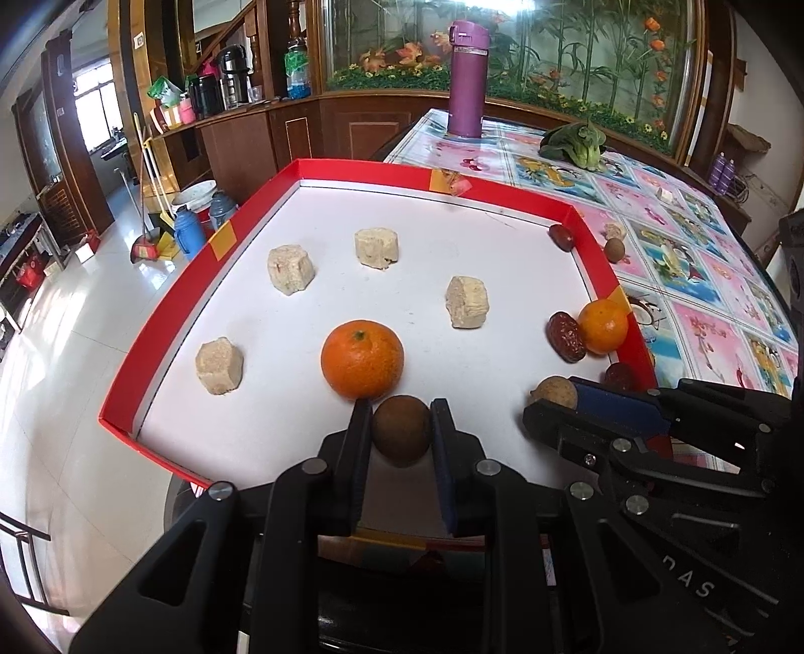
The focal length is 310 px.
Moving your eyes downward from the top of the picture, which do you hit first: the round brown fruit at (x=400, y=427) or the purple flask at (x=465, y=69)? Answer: The purple flask
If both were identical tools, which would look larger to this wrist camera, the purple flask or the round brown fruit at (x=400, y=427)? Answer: The round brown fruit
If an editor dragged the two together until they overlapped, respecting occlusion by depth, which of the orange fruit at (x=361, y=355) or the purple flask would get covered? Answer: The purple flask
